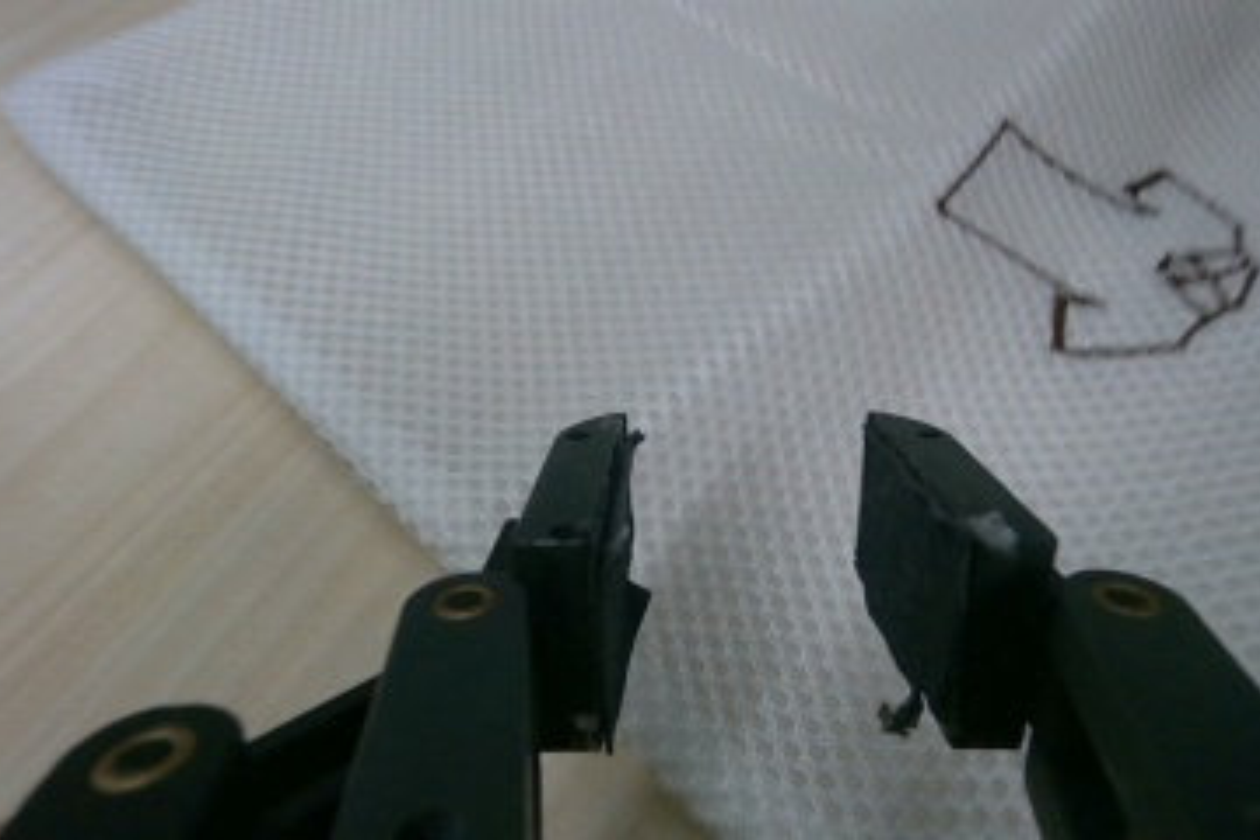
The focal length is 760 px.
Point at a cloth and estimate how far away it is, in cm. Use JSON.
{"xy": [1034, 222], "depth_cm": 17.5}
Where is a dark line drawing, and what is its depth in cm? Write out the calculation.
Location: (1209, 274)
Edges: (981, 151), (1202, 330)
Size in pixels = √((1202 - 981)² + (330 - 151)²) = 284 px
True size ≈ 6.4 cm
Distance = focal length × true size / size in pixels = 760 × 6.4 / 284 = 17.1 cm
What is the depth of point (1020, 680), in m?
0.073
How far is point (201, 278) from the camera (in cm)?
15.9
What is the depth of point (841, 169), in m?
0.184
